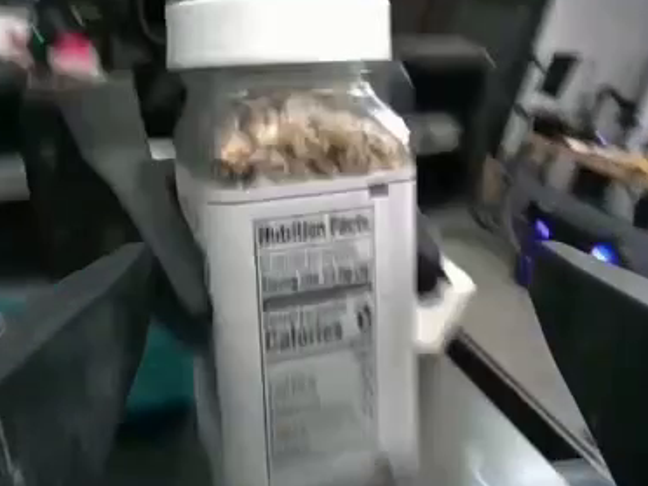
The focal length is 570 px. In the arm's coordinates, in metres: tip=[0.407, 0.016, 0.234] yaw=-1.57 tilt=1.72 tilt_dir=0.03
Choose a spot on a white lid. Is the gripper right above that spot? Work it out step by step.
White lid: at (260, 23)
Where the gripper would land: (357, 273)
Offset right in the picture ~ -0.028 m
Offset up in the picture ~ -0.002 m
Picture right, in the arm's axes = (cos(yaw), sin(yaw)) = (cos(-1.57), sin(-1.57)) = (0.001, -1.000)
Picture up, in the arm's axes = (-sin(yaw), cos(yaw)) = (1.000, 0.001)
Move = offset right * picture right + offset up * picture up = -0.028 * (0.001, -1.000) + (-0.002) * (1.000, 0.001) = (-0.002, 0.028) m
Goal = tip + move = (0.407, 0.016) + (-0.002, 0.028) = (0.405, 0.044) m
Distance to move = sqrt((-0.002)**2 + 0.028**2) = 0.028 m
Lined up (within 0.02 m)? 0.028 >= 0.02, so no
